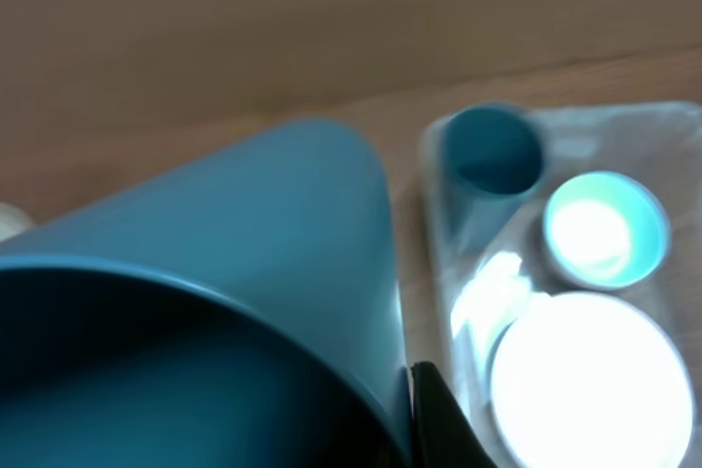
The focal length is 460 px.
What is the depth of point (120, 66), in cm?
48.1
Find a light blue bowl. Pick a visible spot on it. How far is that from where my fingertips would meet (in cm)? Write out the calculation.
Where the fingertips would meet: pixel (403, 378), depth ≈ 9.5 cm
Light blue bowl: pixel (606, 222), depth ≈ 49.3 cm
Forward = object depth − fingertip depth = 49.3 − 9.5 = 39.8 cm
Right of the fingertips ≈ 21.7 cm
Down from the fingertips ≈ -2.9 cm
Total distance = √(forward² + right² + down²) = √(39.8² + 21.7² + (-2.9)²) = 45.4 cm
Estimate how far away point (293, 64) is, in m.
0.529
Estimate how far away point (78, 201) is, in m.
0.545
